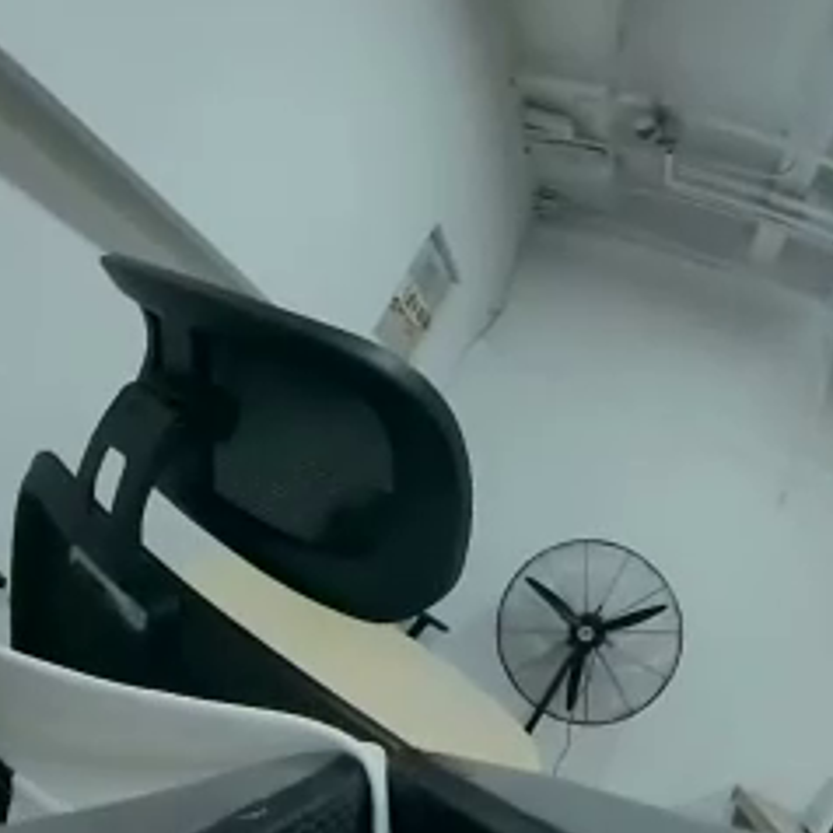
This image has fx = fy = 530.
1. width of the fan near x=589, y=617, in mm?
790 millimetres
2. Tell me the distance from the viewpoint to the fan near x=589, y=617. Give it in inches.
85.2 inches
